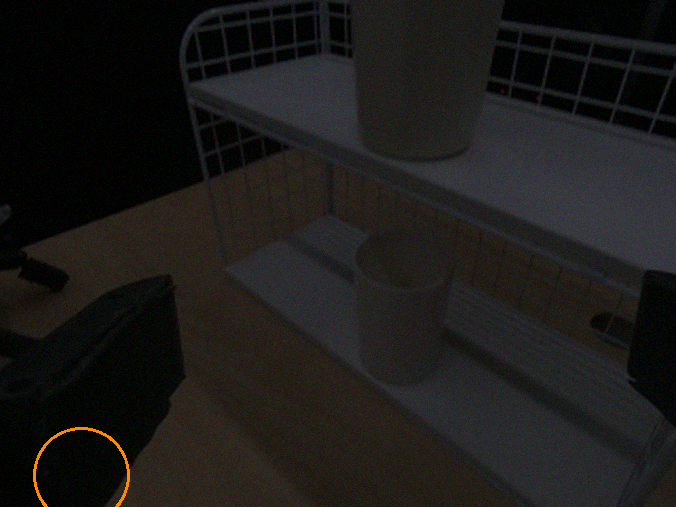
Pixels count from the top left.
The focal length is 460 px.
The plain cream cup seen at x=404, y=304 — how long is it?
around 4.7 in

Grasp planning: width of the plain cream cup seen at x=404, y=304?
around 2.4 in

